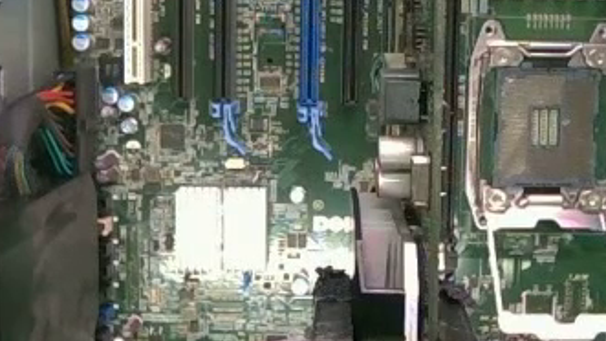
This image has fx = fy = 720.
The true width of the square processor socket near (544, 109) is 5 cm.
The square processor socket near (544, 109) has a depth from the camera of 35 cm.
